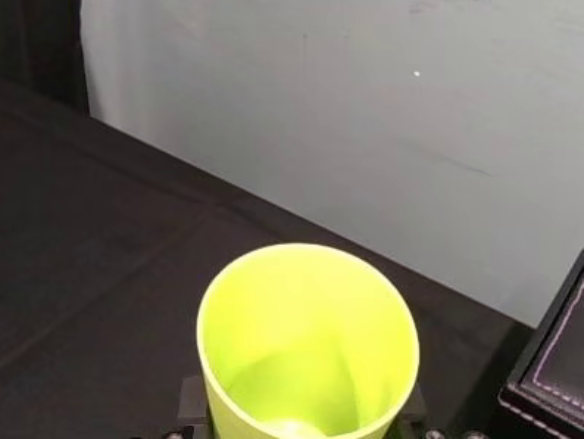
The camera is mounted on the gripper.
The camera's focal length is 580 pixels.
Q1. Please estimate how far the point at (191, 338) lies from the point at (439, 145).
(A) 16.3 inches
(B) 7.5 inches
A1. (A) 16.3 inches

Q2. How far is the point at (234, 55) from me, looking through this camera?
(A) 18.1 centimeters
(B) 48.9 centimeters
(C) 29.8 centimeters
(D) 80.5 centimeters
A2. (D) 80.5 centimeters

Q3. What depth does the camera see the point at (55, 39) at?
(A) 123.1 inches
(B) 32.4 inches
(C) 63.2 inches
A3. (B) 32.4 inches

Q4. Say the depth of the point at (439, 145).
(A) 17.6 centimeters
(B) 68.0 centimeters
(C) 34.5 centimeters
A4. (B) 68.0 centimeters

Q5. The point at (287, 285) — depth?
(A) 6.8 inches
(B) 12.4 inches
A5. (A) 6.8 inches

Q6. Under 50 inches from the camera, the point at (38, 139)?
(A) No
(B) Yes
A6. (B) Yes

